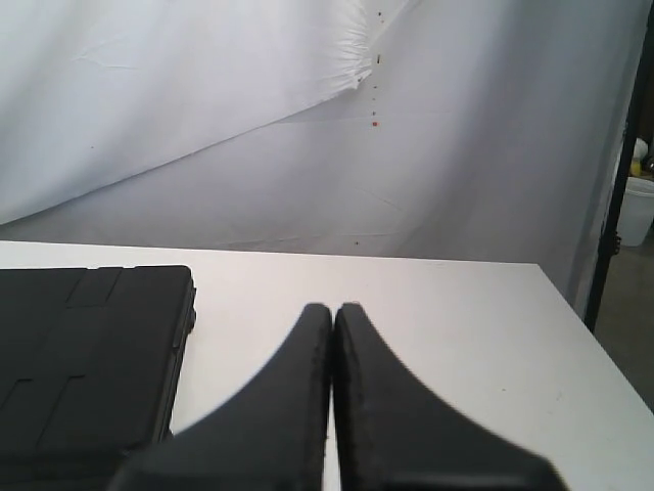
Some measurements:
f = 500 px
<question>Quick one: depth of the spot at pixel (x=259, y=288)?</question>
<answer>~664 mm</answer>
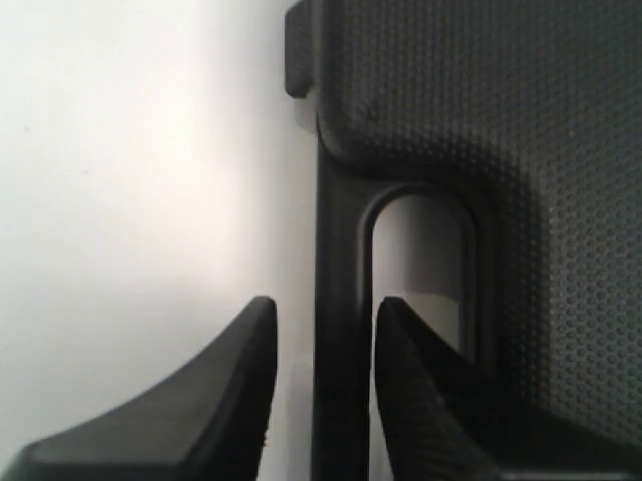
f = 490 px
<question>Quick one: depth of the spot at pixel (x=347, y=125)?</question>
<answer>~100 mm</answer>
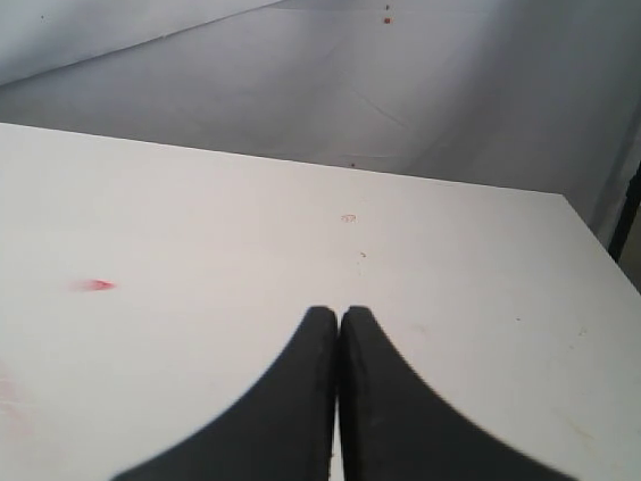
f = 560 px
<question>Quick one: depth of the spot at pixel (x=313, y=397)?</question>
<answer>~80 mm</answer>
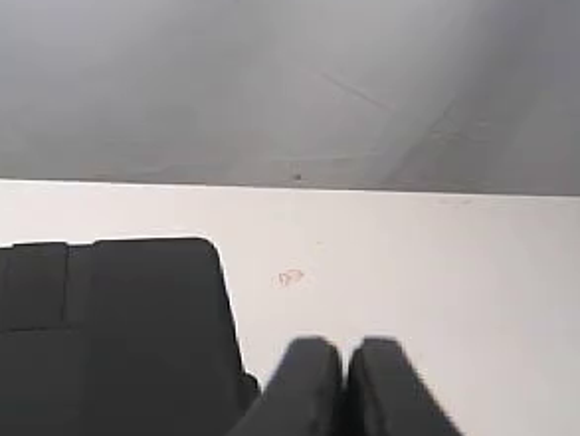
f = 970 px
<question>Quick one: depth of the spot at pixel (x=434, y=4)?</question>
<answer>~979 mm</answer>
